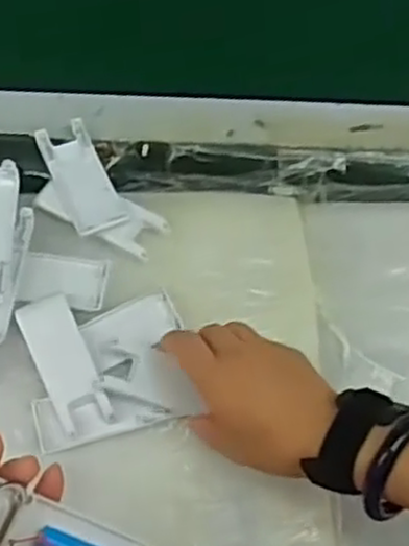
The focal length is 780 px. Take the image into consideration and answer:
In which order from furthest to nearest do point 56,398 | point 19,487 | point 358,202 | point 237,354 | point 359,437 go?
point 358,202
point 56,398
point 237,354
point 359,437
point 19,487

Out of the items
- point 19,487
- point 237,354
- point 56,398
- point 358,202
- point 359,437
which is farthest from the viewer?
point 358,202

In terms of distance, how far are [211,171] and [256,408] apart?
23.1cm

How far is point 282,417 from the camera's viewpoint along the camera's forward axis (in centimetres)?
45.6

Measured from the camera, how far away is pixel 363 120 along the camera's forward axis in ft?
2.08

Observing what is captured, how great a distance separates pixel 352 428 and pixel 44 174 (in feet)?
1.01

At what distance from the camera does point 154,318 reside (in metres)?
0.56

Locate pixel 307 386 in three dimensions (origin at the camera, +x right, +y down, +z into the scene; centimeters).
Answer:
(6.2, 6.9, 47.3)

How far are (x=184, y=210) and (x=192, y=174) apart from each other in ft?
0.11

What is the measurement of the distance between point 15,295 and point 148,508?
0.599 ft

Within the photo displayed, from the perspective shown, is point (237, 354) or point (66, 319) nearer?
point (237, 354)

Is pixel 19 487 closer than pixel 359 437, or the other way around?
pixel 19 487

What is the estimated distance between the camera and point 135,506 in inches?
21.93

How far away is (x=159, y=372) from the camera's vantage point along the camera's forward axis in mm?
544

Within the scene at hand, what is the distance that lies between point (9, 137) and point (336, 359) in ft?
0.99

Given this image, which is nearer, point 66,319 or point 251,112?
point 66,319

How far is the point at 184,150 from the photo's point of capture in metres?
0.63

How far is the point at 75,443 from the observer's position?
54.6 cm

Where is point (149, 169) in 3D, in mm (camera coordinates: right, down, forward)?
(-44, -82, 622)

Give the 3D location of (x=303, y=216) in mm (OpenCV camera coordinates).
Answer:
(76, -43, 607)

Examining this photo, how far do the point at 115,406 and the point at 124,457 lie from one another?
43 mm

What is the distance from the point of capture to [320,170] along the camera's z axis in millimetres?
625

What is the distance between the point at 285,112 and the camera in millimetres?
650
